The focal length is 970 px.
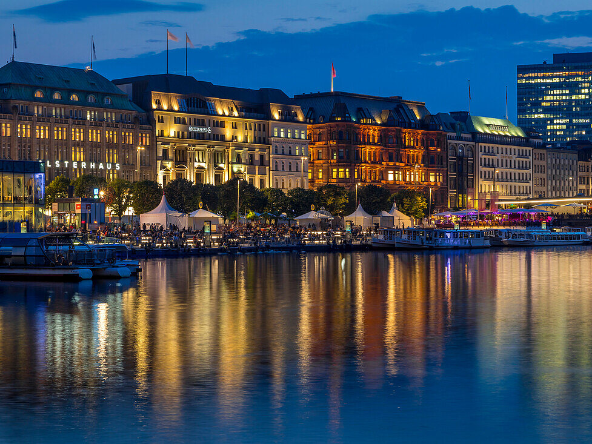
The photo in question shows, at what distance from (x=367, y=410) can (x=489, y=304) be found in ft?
98.5

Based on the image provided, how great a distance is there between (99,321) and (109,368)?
13.0 meters

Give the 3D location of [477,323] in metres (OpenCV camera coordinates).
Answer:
(8.72, 4.90, 46.73)

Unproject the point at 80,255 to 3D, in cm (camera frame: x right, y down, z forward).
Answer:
(-1646, 254, 7448)

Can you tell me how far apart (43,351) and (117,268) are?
121 feet

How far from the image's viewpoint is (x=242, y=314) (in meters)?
50.4

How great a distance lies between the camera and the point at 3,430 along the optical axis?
2597 cm

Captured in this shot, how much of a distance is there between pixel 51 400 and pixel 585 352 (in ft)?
66.4

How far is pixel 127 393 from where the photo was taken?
1192 inches

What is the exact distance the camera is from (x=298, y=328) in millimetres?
44940

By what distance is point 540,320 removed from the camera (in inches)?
1880

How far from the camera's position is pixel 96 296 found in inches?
2373

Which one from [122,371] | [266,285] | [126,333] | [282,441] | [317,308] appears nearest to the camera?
[282,441]

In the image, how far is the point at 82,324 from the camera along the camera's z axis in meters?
46.5

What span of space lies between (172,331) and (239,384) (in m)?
13.1

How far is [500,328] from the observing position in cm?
4481

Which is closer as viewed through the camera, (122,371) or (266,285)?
(122,371)

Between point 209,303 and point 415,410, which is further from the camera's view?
point 209,303

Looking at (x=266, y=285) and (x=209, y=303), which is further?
(x=266, y=285)

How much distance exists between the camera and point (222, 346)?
3923cm

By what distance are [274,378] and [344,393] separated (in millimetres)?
3273

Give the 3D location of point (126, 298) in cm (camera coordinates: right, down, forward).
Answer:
(-1019, 464, 5880)

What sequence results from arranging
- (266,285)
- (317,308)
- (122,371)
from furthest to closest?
(266,285) → (317,308) → (122,371)
